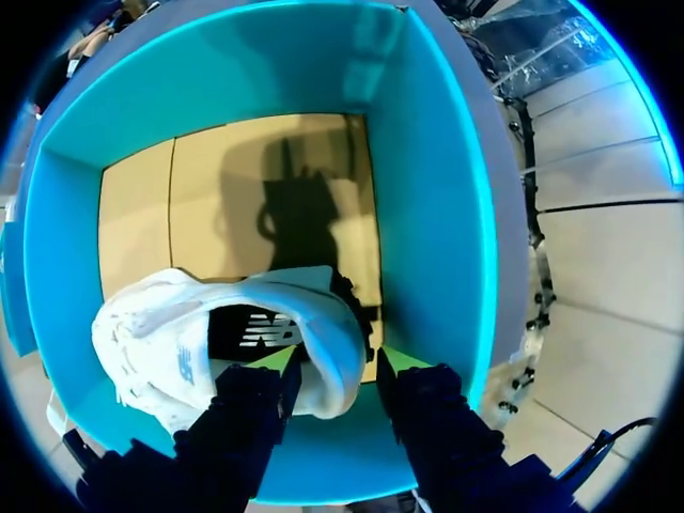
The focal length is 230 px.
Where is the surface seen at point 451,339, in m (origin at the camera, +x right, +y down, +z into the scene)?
(0.056, 0.039, 0.100)

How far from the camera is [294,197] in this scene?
198mm

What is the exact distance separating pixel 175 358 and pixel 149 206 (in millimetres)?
183

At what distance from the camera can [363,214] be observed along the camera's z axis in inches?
8.12

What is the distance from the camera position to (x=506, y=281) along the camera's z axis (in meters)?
0.241

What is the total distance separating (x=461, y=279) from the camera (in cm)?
9.3

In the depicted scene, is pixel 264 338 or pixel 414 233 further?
pixel 264 338

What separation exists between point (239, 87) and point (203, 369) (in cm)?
20.9

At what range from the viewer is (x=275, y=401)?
72 mm

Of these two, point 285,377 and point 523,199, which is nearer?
point 285,377

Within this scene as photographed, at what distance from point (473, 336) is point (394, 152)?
13.1 centimetres

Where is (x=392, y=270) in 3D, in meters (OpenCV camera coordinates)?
(0.043, 0.007, 0.182)

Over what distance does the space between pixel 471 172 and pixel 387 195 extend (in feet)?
0.337

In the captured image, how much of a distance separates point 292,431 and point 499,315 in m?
0.280

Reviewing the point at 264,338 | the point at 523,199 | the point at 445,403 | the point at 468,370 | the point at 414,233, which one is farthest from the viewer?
the point at 523,199

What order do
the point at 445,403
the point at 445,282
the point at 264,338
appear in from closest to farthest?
1. the point at 445,403
2. the point at 445,282
3. the point at 264,338

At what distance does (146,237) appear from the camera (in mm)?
178

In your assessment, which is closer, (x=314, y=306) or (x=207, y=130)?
(x=314, y=306)

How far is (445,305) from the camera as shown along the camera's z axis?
0.107 metres

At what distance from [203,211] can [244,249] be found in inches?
2.33

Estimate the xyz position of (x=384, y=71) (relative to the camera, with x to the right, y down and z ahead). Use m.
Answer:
(0.035, -0.150, 0.128)

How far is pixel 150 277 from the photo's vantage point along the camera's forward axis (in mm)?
166

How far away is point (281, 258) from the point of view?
0.199m
